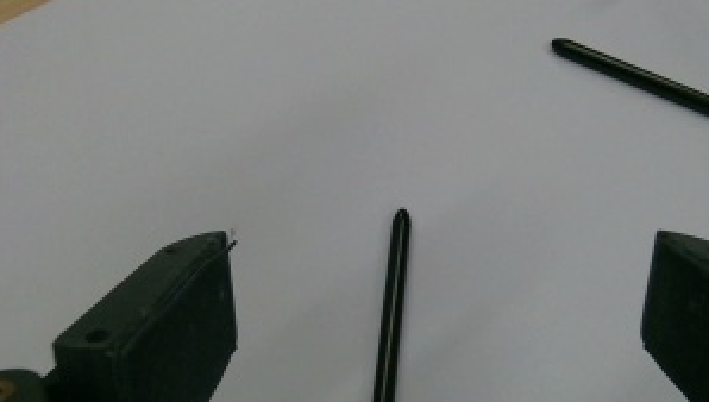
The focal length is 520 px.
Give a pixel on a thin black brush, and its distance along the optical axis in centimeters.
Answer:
(388,360), 17.6 centimeters

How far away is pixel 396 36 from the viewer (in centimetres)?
26.0

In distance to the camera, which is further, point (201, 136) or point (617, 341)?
point (201, 136)

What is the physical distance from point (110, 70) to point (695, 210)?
0.901 feet

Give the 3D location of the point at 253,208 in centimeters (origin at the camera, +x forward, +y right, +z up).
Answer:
(21.6, -4.1, -0.3)

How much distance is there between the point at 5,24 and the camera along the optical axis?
29.3 centimetres

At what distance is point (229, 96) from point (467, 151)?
4.53 inches

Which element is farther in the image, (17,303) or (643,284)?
(17,303)

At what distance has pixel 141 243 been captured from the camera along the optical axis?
0.212m

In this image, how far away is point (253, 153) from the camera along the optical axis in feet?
0.758

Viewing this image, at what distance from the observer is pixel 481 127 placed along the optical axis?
0.226 m

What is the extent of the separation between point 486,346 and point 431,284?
0.030 m

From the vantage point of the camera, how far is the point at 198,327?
8.6 cm

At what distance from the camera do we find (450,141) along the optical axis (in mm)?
224

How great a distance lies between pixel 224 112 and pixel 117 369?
19.4 cm

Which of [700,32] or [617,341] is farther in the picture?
[700,32]

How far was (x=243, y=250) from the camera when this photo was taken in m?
0.206

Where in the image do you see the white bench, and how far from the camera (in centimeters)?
(177,122), 24.5 centimeters

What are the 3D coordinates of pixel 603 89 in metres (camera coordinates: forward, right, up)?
(0.231, 0.114, 0.051)
